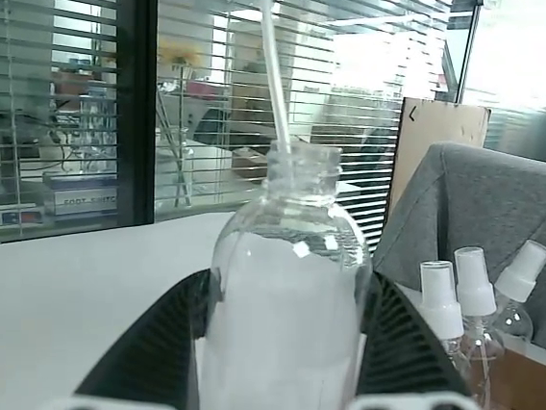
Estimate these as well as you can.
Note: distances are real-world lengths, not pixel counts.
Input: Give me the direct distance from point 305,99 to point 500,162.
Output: 90.4 cm.
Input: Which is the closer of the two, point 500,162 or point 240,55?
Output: Point 500,162.
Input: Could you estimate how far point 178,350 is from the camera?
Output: 9.6 cm.
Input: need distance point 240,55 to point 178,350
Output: 98.7 cm.
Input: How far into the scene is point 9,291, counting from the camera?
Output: 48.0 cm.
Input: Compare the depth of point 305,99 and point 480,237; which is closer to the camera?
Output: Point 480,237.
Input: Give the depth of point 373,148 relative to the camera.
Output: 159.1 cm.
